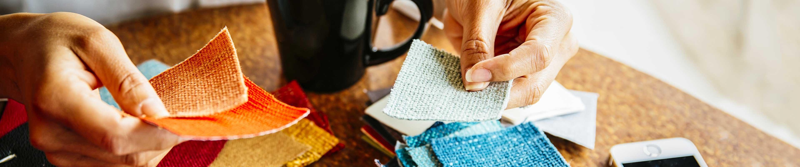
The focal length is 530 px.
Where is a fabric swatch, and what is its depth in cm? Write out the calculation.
Position in the image: (219, 97)
Opposite edges: (150, 79), (304, 116)
Span in the image = √((304 − 150)² + (116 − 79)²) = 158 px
Real span ≈ 9.0 cm
Depth = focal length × real span ÷ span in the image = 530 × 9.0 ÷ 158 = 30.2 cm
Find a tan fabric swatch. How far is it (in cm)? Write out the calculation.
Position in the image: (204, 81)
Opposite edges: (164, 104), (238, 61)
Span in the image = √((238 − 164)² + (104 − 61)²) = 86 px
Real span ≈ 5.0 cm
Depth = focal length × real span ÷ span in the image = 530 × 5.0 ÷ 86 = 30.8 cm
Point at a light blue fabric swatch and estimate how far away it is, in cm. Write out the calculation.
Position in the image: (441, 91)
Opposite edges: (396, 79), (505, 105)
Span in the image = √((505 − 396)² + (105 − 79)²) = 112 px
Real span ≈ 7.1 cm
Depth = focal length × real span ÷ span in the image = 530 × 7.1 ÷ 112 = 33.6 cm
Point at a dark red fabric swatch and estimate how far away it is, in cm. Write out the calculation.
Position in the image: (302, 101)
Opposite edges: (283, 86), (343, 148)
Span in the image = √((343 − 283)² + (148 − 86)²) = 86 px
Real span ≈ 7.1 cm
Depth = focal length × real span ÷ span in the image = 530 × 7.1 ÷ 86 = 43.8 cm
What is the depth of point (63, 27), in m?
0.31
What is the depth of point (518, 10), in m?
0.42
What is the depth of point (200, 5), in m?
0.59
